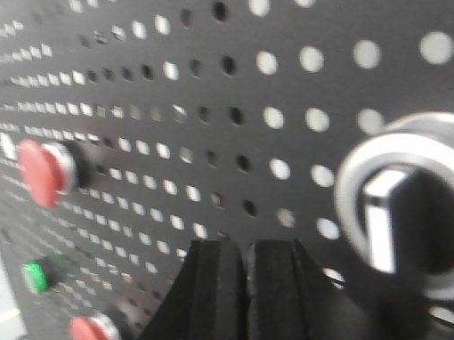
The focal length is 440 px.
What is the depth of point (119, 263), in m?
0.25
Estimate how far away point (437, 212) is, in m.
0.09
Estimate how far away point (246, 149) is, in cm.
14.7
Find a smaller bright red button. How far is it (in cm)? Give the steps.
Position in the image: (42, 174)
Endpoints: (27, 139), (56, 205)
Apparent size = √((56 - 27)² + (205 - 139)²) = 72 px
Actual size ≈ 3.9 cm
Depth = focal length · actual size / apparent size = 440 · 3.9 / 72 = 23.8 cm
